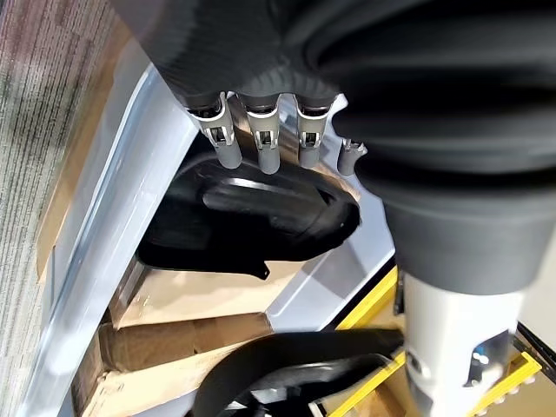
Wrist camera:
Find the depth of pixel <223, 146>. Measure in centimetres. 15.5
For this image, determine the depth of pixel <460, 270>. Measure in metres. 0.064
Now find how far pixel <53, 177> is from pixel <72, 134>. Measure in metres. 0.128
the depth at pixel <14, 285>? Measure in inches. 31.6
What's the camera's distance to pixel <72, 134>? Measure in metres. 0.652
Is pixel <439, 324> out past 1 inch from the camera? yes
